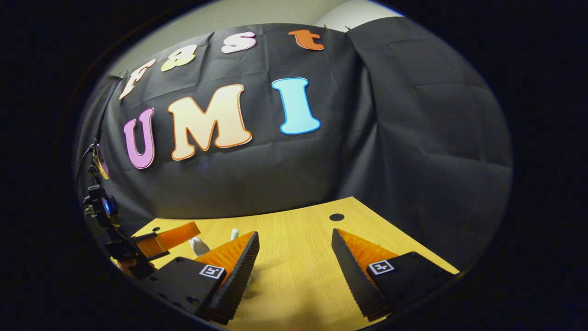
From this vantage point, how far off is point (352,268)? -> 7.5 centimetres.
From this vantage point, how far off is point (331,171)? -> 63.8 centimetres.
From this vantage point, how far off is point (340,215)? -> 48.9 centimetres.
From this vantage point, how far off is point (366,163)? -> 64.6 centimetres.
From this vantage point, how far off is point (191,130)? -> 48.9 centimetres.
